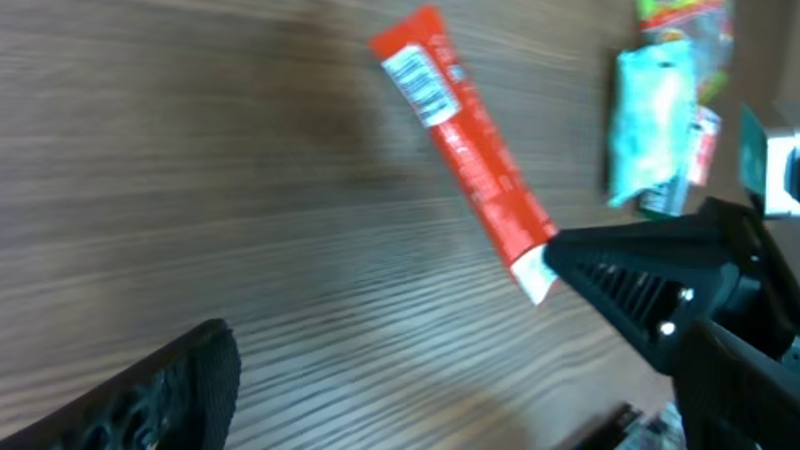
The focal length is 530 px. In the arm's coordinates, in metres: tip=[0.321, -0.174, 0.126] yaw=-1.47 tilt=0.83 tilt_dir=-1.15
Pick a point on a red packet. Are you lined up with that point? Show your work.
Red packet: pixel (413, 47)
Going straight down, the gripper lands at: (175, 190)
Error right in the image: about 0.083 m
Error up in the image: about 0.051 m
Image right, in the arm's axes = (cos(yaw), sin(yaw)) = (cos(-1.47), sin(-1.47)) = (0.101, -0.995)
Image up, in the arm's axes = (-sin(yaw), cos(yaw)) = (0.995, 0.101)
Move = error right * image right + error up * image up = 0.083 * (0.101, -0.995) + 0.051 * (0.995, 0.101) = (0.059, -0.077) m
Target = tip + move = (0.321, -0.174) + (0.059, -0.077) = (0.380, -0.251) m
Distance to move = sqrt(0.059^2 + (-0.077)^2) = 0.097 m
Lined up (within 0.02 m)? 0.097 >= 0.02, so no
